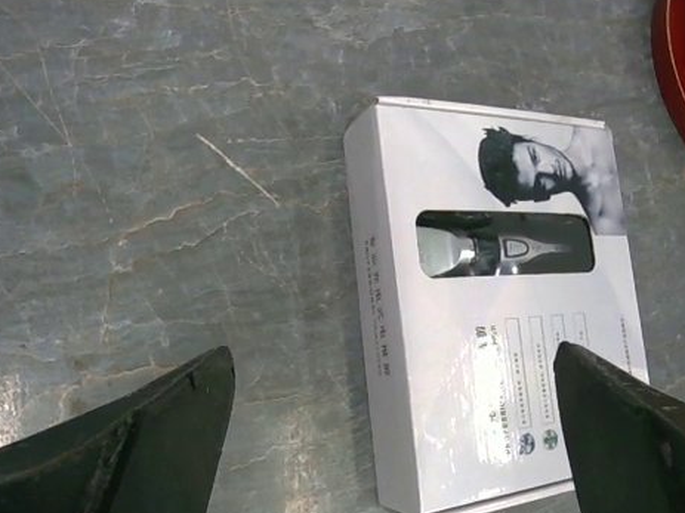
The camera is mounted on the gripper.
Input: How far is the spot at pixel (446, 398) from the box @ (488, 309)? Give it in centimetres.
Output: 6.7 cm
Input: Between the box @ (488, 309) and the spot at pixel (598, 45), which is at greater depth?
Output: the spot at pixel (598, 45)
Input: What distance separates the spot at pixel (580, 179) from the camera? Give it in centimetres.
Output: 43.0 cm
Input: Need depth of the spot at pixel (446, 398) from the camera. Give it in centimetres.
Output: 35.2 cm
